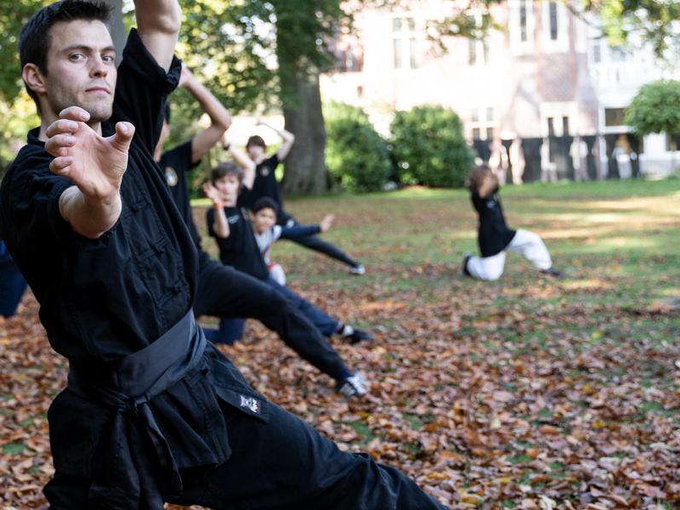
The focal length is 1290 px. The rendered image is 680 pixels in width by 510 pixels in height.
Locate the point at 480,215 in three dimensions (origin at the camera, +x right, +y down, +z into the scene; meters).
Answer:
(1.50, -0.43, 14.40)

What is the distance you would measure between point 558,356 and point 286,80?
17766 mm

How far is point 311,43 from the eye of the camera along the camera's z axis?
2484cm

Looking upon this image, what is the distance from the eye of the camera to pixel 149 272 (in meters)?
2.84

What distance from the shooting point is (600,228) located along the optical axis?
2274 cm

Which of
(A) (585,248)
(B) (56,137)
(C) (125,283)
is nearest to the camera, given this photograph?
(B) (56,137)

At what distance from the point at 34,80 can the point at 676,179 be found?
139 ft

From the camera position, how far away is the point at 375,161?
39671 millimetres

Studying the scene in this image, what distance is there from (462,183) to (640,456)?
35994 mm

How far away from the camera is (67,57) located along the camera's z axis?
290 cm

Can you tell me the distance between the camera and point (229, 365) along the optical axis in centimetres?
316

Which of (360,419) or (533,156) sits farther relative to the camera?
(533,156)

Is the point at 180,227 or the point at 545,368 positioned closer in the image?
the point at 180,227

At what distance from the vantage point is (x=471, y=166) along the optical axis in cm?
4171

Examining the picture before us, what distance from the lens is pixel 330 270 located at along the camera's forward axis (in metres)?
15.9

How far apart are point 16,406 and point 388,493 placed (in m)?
4.64

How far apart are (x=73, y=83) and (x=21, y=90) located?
758 inches

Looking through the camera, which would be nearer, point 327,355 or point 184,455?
point 184,455

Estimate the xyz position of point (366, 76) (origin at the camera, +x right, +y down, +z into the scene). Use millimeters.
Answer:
(1085, -7520, 55390)

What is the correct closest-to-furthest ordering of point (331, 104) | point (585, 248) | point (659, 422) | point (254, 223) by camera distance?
point (659, 422), point (254, 223), point (585, 248), point (331, 104)

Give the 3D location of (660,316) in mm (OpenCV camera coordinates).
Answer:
(2504, 489, 10758)

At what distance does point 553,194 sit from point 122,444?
3499 cm

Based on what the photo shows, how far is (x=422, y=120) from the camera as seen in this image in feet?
138
